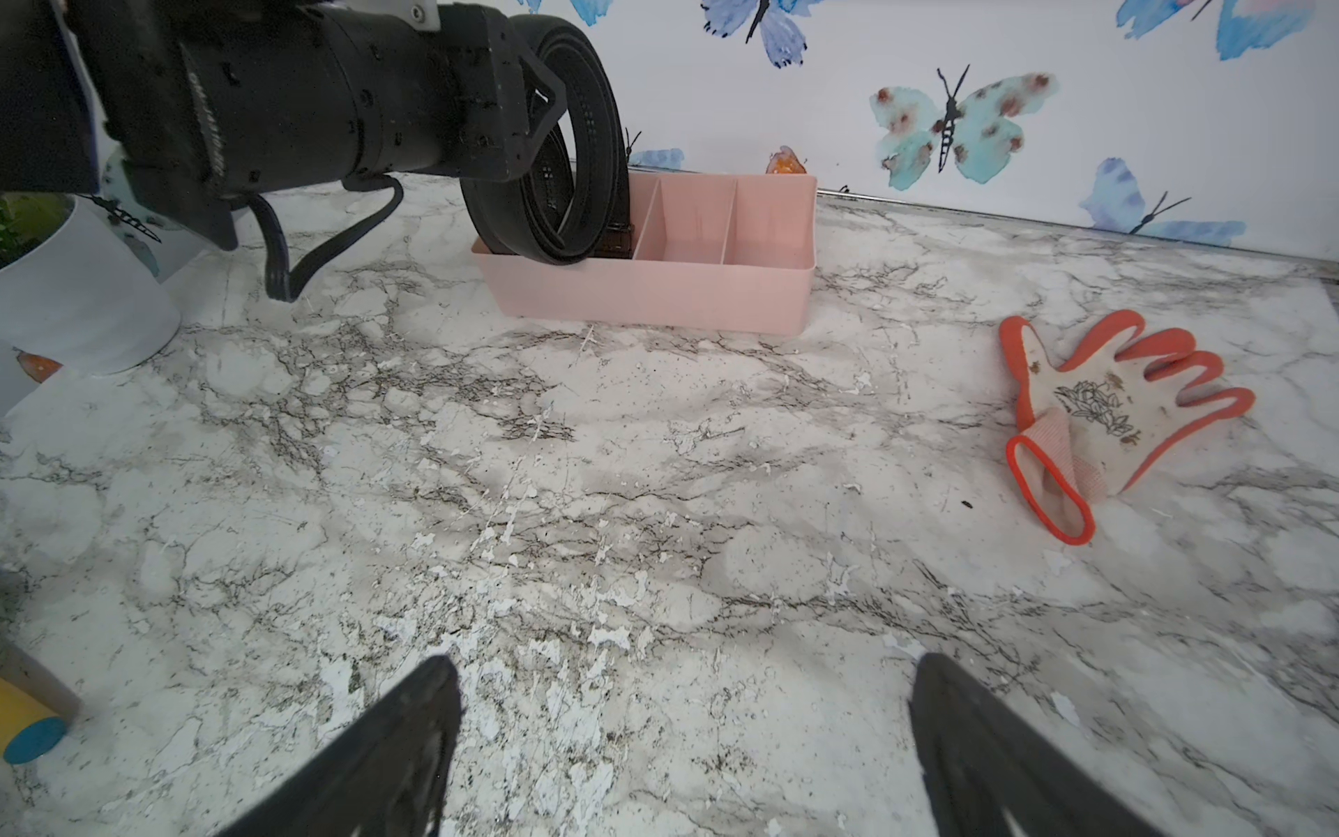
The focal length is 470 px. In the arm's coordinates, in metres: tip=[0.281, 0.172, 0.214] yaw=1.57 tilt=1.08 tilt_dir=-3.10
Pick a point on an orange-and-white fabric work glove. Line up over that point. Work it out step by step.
Orange-and-white fabric work glove: pixel (1109, 413)
Where the gripper would land: (702, 738)
Gap right in the image ~ 0.289 m
Gap up in the image ~ 0.176 m
Image right, in the arm's axes = (cos(yaw), sin(yaw)) = (cos(1.57), sin(1.57)) = (0.001, 1.000)
Image up, in the arm's axes = (-sin(yaw), cos(yaw)) = (-1.000, 0.001)
Move = gap right * image right + gap up * image up = 0.289 * (0.001, 1.000) + 0.176 * (-1.000, 0.001) = (-0.176, 0.289) m
Goal = tip + move = (0.281, 0.172) + (-0.176, 0.289) = (0.105, 0.461) m
Distance to move = sqrt((-0.176)**2 + 0.289**2) = 0.338 m
Lined up before moving (within 0.02 m)? 0.338 >= 0.02, so no
